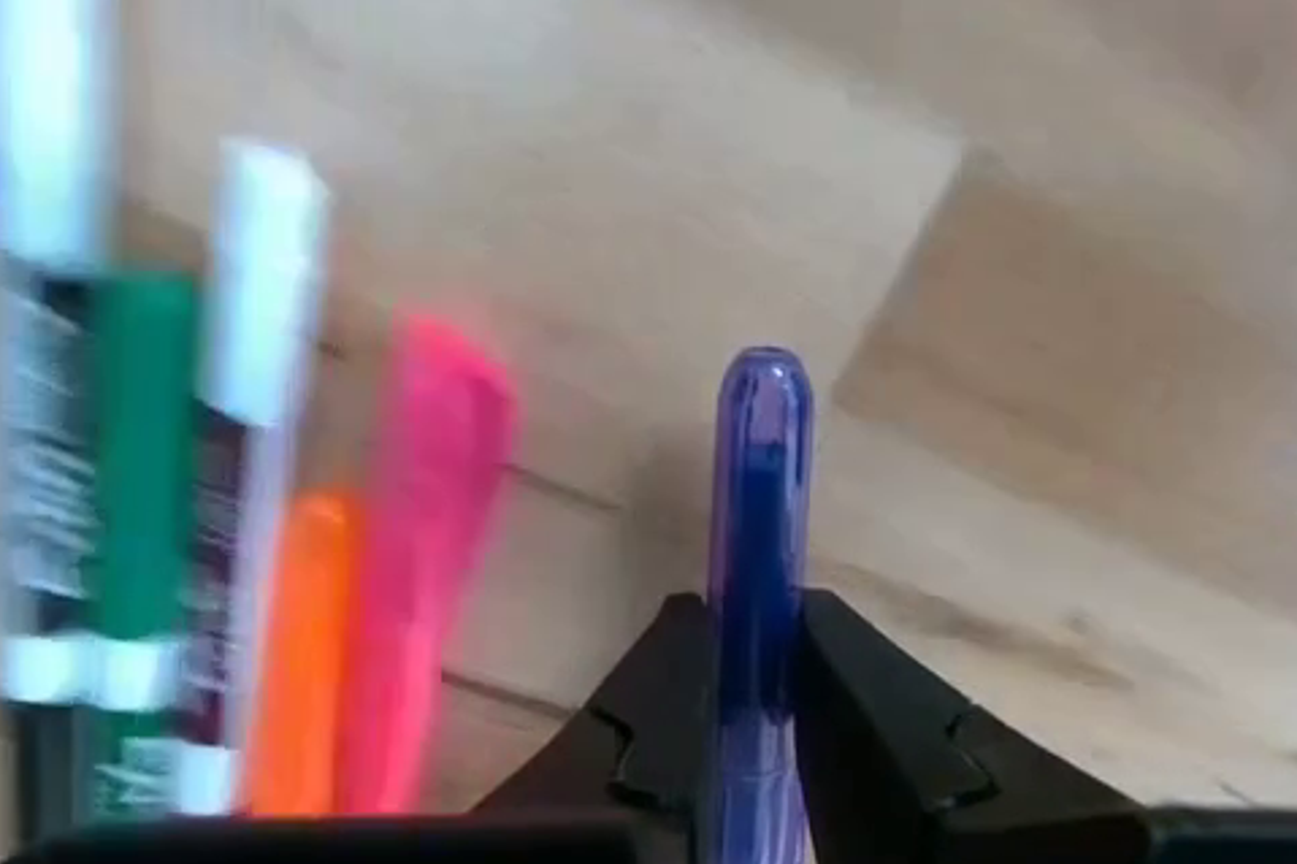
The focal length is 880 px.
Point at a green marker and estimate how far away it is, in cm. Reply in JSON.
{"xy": [144, 369], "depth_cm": 10.1}
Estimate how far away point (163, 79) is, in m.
0.094
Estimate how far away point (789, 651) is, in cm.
9.6
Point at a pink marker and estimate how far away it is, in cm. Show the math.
Pixel: (450, 394)
Endpoints: (363, 562), (467, 579)
Size in the image = sqrt((467 - 363)^2 + (579 - 562)^2) = 105 px
Physical size: about 1.3 cm
Depth = focal length * physical size / size in the image = 880 * 1.3 / 105 = 10.9 cm
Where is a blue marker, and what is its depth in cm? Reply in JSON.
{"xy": [762, 396], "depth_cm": 10.3}
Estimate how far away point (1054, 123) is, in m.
0.094
